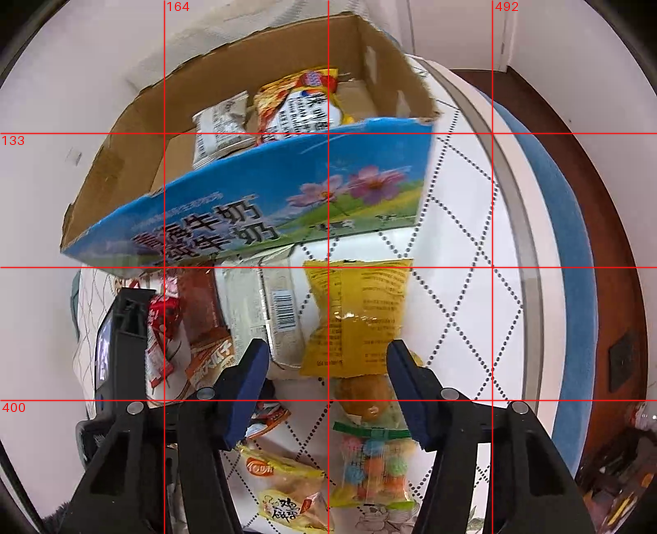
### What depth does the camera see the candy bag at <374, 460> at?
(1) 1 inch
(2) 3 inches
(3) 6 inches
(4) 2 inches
3

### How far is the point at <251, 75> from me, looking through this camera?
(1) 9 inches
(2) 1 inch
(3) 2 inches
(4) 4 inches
1

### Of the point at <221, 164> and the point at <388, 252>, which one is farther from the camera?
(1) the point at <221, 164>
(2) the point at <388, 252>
2

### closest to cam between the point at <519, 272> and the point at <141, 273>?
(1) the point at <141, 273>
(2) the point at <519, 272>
2

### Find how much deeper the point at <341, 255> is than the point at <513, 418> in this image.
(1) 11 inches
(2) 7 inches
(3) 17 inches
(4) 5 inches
4

